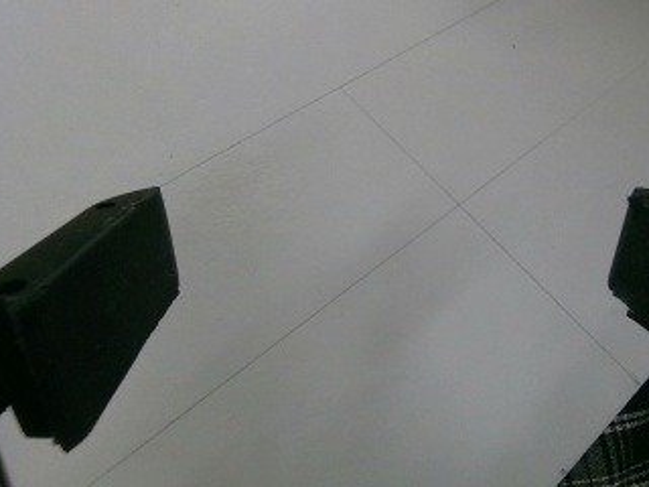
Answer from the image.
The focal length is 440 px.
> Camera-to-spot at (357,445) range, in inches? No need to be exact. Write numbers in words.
Six inches
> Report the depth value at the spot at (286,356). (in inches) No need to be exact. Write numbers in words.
Seven inches
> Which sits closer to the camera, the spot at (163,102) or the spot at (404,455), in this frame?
The spot at (404,455)
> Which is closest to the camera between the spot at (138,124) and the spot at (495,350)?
The spot at (495,350)
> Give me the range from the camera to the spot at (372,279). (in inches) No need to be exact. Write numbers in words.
Seven inches
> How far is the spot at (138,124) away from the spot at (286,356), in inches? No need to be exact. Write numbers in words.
Five inches
